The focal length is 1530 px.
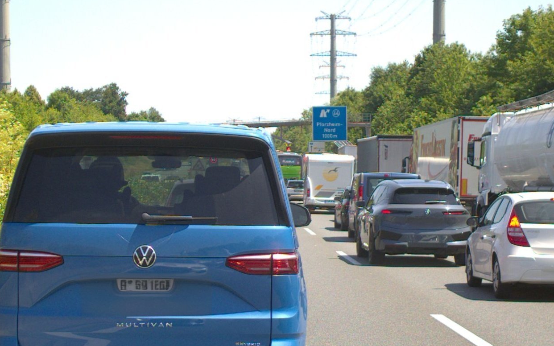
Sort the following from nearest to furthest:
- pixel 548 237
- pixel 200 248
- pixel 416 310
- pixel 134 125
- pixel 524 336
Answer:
pixel 200 248, pixel 134 125, pixel 524 336, pixel 416 310, pixel 548 237

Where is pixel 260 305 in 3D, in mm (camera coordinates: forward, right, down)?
(8577, -94, 738)

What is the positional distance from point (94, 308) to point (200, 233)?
0.73m

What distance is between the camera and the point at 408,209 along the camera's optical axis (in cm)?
2950

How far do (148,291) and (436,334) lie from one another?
7699 mm

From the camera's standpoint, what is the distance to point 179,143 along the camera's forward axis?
340 inches

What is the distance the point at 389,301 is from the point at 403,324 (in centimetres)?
348

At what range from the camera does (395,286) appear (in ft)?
76.3

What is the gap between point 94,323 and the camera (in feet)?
27.9

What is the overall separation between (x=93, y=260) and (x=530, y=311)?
11.3 metres

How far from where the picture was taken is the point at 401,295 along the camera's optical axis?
21.4 meters

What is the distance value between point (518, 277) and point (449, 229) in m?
8.78

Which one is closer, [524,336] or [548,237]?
[524,336]

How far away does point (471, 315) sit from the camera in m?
18.3

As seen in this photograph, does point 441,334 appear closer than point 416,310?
Yes

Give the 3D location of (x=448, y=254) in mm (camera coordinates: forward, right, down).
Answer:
(29922, 3357, 1576)

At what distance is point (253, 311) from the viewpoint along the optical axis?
8595mm

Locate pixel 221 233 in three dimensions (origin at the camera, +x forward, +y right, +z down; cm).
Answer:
(854, -31, 33)

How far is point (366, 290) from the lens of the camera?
22.2 metres

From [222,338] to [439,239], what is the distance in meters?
21.1

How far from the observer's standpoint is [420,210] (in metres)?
29.4

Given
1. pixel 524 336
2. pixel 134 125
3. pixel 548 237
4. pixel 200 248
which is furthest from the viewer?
pixel 548 237

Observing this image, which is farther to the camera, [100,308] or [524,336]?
[524,336]
